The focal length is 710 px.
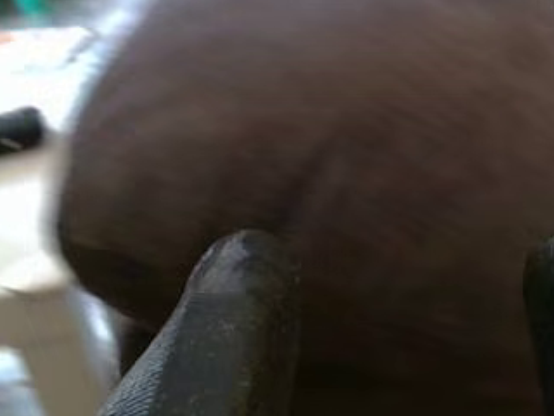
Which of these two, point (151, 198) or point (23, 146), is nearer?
point (151, 198)

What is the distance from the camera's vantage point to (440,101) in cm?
19.7

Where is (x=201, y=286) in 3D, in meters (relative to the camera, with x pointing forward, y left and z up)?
(0.079, 0.008, -0.009)

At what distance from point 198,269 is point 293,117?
113 millimetres

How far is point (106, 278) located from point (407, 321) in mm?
89

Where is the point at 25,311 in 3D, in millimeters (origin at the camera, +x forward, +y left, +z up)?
(506, 174, -71)

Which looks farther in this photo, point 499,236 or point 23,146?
point 23,146

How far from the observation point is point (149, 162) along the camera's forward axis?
7.87 inches

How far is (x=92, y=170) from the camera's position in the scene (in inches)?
8.20

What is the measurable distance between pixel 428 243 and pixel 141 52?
0.377 feet

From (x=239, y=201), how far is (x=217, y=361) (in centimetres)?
12.8

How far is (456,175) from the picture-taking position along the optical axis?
0.624ft

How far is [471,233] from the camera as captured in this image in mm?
189

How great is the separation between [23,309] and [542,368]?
1.537 ft

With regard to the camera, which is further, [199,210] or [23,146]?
[23,146]

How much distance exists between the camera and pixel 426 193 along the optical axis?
0.621 feet

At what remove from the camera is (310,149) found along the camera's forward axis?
191mm

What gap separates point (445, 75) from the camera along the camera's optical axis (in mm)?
202

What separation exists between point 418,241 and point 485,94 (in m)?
0.05

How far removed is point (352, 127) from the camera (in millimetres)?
192

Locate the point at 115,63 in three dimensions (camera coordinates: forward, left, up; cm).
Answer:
(24.3, 5.4, 4.9)
